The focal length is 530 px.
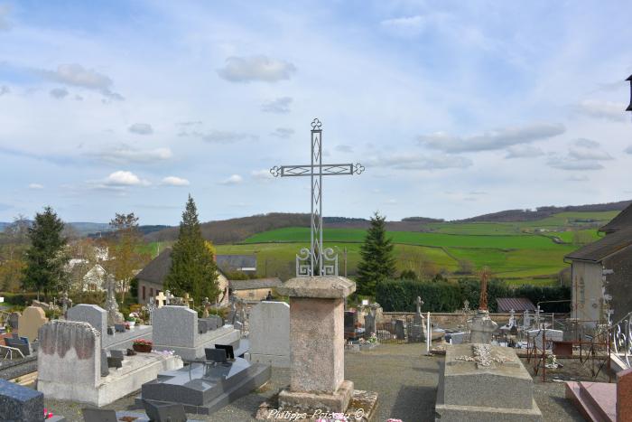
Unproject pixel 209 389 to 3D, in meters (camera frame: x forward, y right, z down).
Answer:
(8.56, -1.72, 2.89)

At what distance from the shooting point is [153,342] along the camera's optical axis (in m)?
13.6

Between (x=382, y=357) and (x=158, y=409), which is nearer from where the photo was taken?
(x=158, y=409)

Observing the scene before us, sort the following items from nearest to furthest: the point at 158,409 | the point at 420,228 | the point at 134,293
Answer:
1. the point at 158,409
2. the point at 134,293
3. the point at 420,228

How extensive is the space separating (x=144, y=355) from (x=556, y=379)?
8.42m

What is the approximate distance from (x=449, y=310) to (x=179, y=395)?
30193 mm

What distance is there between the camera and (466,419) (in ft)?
22.9

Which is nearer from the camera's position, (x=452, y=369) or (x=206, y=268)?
(x=452, y=369)

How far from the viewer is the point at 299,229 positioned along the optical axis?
72375 mm

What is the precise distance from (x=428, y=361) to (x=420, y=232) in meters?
58.4

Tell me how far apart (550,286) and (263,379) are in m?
31.7

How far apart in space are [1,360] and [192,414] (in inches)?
271

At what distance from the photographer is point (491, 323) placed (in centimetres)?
1222

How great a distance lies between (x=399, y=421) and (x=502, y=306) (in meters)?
30.3

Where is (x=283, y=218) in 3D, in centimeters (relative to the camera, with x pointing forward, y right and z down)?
(7225, -438, 99)

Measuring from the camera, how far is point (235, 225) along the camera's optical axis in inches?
3017

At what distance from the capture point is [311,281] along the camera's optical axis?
766 centimetres

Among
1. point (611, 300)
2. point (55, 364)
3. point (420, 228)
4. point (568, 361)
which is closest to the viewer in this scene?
point (55, 364)

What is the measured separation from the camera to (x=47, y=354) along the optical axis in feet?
30.9

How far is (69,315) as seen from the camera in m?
14.0

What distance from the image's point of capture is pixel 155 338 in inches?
535

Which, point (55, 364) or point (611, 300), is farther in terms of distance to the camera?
point (611, 300)

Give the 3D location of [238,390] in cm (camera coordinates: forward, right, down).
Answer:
(925, -135, 314)
